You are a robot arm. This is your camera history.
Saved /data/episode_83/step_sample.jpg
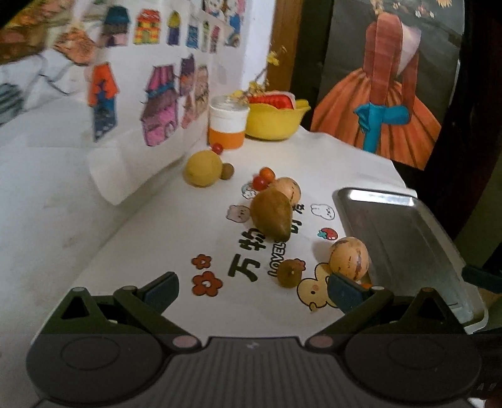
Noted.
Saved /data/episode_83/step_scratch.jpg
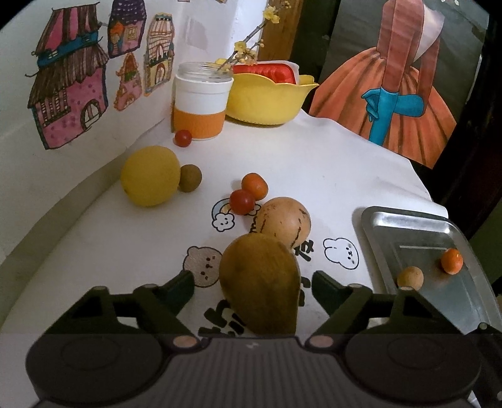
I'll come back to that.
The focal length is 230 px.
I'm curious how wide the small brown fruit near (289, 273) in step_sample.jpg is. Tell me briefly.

For the small brown fruit near (289, 273) in step_sample.jpg, the width is 2.7cm.

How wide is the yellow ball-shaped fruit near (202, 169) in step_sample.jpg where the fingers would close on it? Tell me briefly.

The real-world width of the yellow ball-shaped fruit near (202, 169) in step_sample.jpg is close to 5.8cm.

